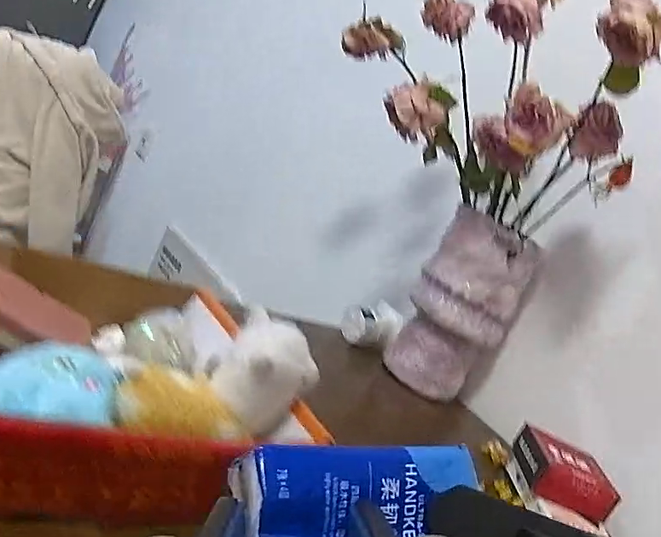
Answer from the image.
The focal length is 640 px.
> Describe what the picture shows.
A tilted view of a brown tabletop against a pale wall, with dried-looking pink flowers in a textured vase, a box of soft toys, a blue packet and a small red box.
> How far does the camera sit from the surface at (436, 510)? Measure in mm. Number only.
159
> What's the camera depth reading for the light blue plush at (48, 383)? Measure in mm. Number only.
336
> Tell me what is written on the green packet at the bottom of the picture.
The packet at the bottom is blue, not green, and its visible lettering includes "HANDKE" and some Chinese characters.
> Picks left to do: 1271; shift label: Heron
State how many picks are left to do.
1271 picks
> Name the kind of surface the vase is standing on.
A brown tabletop
